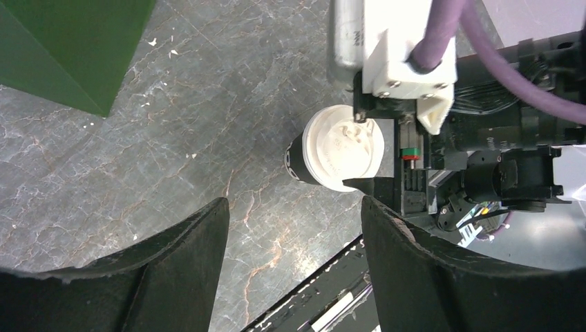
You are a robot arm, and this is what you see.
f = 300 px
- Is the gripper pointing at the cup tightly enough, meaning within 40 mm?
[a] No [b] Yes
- [a]
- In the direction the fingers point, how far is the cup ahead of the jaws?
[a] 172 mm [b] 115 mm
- [b]
